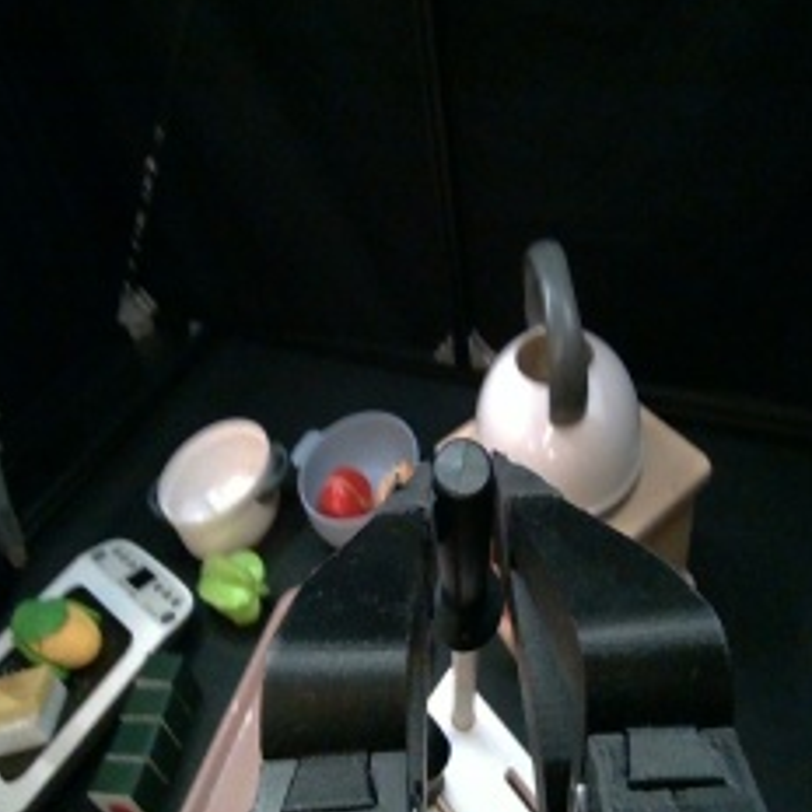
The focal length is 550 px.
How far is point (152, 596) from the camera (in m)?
0.521
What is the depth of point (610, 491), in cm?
36.9
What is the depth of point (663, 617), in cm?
7.6
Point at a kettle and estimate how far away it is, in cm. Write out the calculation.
Pixel: (558, 400)
Edges: (501, 353), (633, 397)
Apparent size = √((633 − 501)² + (397 − 353)²) = 139 px
Actual size ≈ 9.4 cm
Depth = focal length × actual size / apparent size = 550 × 9.4 / 139 = 37.2 cm
